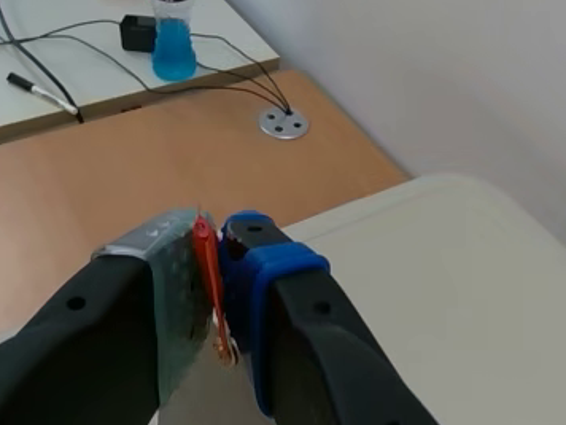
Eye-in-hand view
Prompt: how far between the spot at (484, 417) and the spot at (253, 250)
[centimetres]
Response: Roughly 34.3 cm.

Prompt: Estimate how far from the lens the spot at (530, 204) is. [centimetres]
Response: Estimated at 71.1 cm.

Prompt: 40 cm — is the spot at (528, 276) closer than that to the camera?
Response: no

